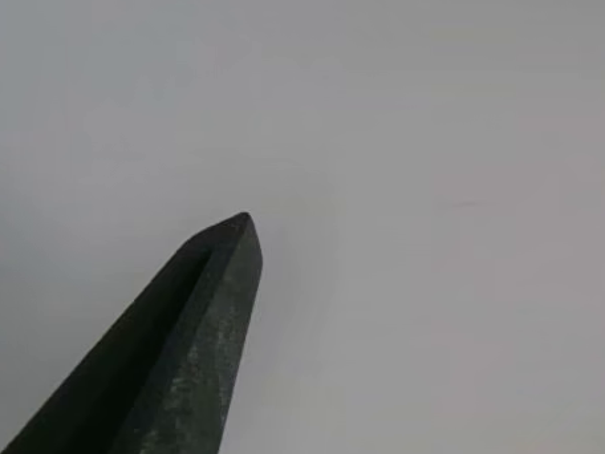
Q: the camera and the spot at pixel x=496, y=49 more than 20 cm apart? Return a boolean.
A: true
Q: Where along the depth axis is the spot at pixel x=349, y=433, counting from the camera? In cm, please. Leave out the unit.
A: 31.3
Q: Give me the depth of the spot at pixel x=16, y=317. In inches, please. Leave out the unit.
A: 13.2
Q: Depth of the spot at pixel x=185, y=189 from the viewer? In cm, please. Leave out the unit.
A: 34.9
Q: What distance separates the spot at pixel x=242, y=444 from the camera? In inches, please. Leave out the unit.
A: 12.4
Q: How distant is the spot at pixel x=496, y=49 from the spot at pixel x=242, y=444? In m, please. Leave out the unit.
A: 0.191
